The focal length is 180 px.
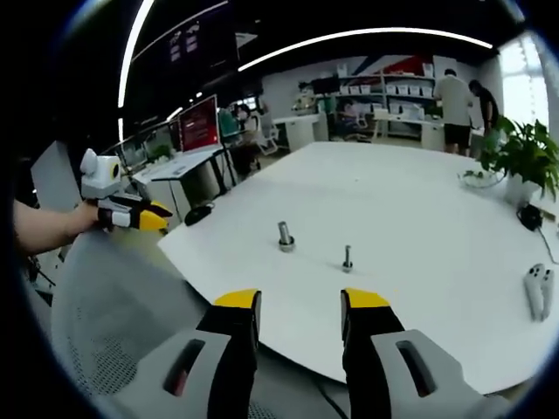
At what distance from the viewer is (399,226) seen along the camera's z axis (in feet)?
1.291

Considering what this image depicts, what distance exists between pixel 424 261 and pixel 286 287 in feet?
0.904

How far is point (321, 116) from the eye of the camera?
11.774 feet

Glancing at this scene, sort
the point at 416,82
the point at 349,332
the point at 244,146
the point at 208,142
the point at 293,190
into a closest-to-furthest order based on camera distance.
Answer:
the point at 349,332 → the point at 293,190 → the point at 208,142 → the point at 244,146 → the point at 416,82

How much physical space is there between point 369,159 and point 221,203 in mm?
689

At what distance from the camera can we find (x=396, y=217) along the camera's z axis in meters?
0.423

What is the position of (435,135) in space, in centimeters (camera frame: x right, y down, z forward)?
(202.1, -105.3, 190.4)

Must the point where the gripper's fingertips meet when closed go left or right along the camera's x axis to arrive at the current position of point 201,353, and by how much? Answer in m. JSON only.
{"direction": "left", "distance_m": 0.044}

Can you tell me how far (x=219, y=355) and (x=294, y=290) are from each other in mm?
280

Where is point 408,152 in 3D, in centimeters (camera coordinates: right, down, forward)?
(63.4, -31.6, 84.6)

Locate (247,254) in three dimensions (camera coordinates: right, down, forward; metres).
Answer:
(-0.105, 0.103, 0.409)

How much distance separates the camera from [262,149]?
2.850 metres

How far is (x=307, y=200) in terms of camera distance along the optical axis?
572mm

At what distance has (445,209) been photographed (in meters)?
0.401

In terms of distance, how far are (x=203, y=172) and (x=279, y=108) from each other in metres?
4.172

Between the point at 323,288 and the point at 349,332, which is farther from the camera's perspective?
the point at 323,288

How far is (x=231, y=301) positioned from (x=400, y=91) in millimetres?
5349

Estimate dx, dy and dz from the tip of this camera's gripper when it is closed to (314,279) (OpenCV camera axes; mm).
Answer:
(28, 73, 193)

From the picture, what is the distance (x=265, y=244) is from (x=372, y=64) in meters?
5.654

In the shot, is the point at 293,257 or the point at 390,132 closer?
the point at 293,257

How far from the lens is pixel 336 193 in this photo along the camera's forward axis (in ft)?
1.908

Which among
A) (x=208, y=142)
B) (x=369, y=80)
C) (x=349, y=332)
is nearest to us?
(x=349, y=332)

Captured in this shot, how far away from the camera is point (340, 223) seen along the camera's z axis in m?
0.447

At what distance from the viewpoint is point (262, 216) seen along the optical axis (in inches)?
21.07

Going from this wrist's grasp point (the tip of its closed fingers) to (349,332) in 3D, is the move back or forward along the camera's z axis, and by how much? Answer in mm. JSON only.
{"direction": "back", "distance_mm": 65}

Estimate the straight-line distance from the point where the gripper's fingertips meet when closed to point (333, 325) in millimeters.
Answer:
171
